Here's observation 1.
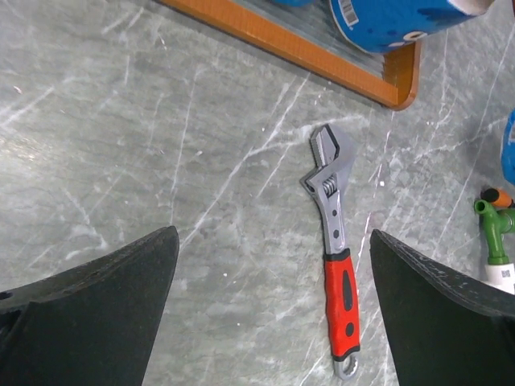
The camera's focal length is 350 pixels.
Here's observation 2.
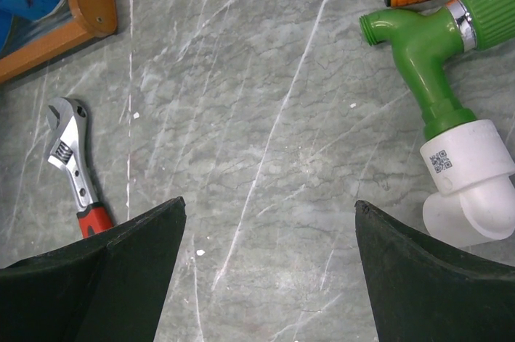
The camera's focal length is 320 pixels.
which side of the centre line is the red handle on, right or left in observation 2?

Left

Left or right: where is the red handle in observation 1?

Right

